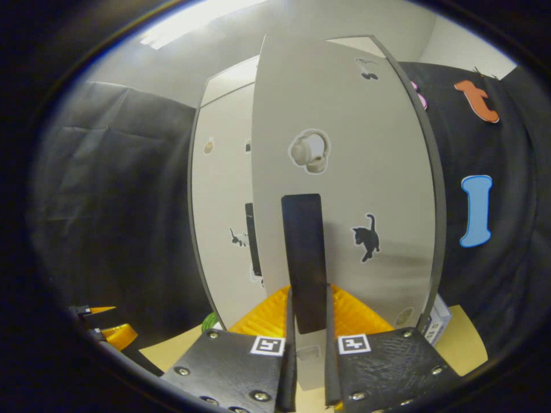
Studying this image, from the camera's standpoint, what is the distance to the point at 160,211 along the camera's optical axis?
18.64 inches

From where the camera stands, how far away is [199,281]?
1.533 ft

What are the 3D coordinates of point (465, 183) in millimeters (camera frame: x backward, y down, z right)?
(-172, -46, 297)

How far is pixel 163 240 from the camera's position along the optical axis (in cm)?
47.2

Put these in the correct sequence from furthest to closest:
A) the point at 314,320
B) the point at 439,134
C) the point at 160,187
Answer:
the point at 160,187 → the point at 439,134 → the point at 314,320

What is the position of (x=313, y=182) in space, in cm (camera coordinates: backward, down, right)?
(-14.3, -2.2, 3.0)

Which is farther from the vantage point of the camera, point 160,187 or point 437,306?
point 160,187

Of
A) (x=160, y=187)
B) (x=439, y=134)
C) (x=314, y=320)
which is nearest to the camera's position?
(x=314, y=320)

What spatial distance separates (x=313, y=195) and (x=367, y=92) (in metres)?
0.133

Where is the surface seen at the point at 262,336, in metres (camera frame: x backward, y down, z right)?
(-0.070, 0.072, -0.011)

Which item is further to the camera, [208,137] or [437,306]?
[208,137]

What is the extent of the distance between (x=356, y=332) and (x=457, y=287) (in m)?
0.325

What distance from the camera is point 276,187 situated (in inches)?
5.79

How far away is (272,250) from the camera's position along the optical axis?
14.7cm

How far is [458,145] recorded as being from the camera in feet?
0.595

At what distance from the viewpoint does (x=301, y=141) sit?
0.475 feet

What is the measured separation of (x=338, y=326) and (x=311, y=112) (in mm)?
186

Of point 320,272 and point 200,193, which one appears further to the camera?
point 200,193

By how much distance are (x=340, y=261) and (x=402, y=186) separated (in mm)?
92

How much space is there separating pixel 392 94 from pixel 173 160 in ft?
1.842

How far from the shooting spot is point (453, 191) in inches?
7.78

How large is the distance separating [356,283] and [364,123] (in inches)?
6.49

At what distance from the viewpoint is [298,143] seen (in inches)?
5.72
